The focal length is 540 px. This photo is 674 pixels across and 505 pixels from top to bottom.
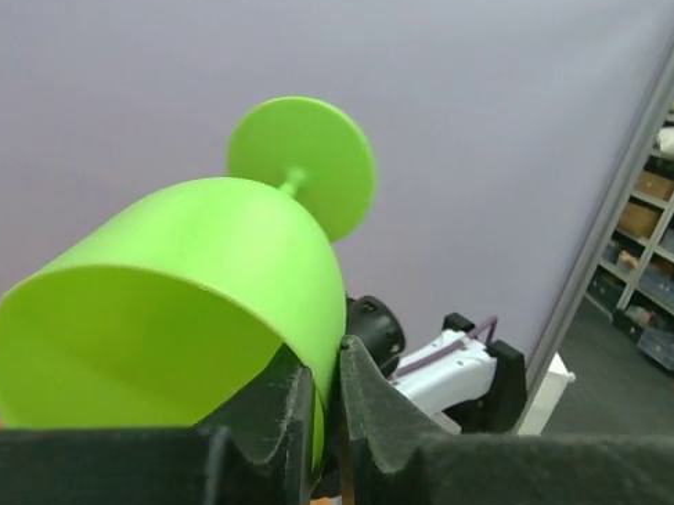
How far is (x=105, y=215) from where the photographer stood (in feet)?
2.70

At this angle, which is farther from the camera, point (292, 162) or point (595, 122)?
point (595, 122)

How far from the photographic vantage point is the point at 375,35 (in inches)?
29.77

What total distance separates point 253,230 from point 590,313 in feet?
19.98

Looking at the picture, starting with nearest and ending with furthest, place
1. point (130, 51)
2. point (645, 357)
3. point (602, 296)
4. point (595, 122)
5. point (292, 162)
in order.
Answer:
point (292, 162) < point (130, 51) < point (595, 122) < point (645, 357) < point (602, 296)

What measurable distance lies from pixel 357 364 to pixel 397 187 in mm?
731

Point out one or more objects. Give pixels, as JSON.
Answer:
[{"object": "bowl wall", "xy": [197, 284]}]

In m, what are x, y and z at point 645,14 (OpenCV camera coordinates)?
(0.430, -0.332, 0.766)

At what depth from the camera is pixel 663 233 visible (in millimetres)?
5073

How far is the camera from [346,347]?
0.13 metres

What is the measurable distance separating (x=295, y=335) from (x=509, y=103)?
76.4cm

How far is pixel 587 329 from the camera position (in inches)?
198.90

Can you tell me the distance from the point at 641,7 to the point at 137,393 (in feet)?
2.83

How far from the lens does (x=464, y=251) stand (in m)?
0.87

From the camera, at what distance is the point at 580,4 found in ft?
2.48

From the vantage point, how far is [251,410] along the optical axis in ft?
0.29

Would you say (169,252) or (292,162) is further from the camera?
(292,162)

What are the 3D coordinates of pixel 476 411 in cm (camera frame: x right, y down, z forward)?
(14.8, 16.9, 56.9)
